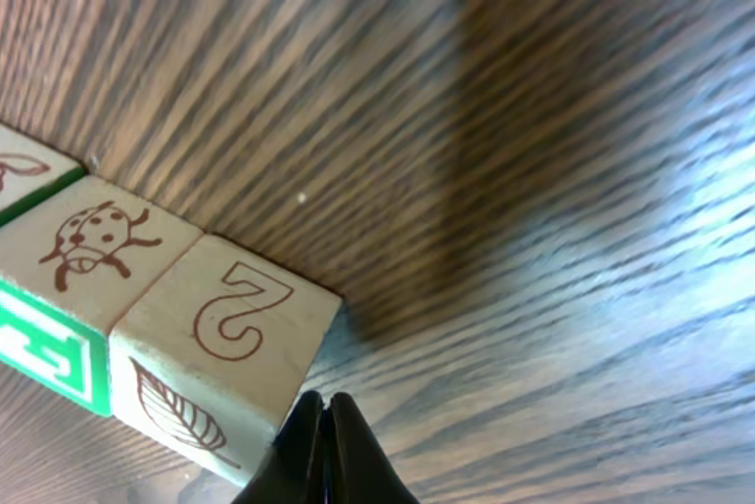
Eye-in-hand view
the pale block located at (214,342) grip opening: 0.031 metres
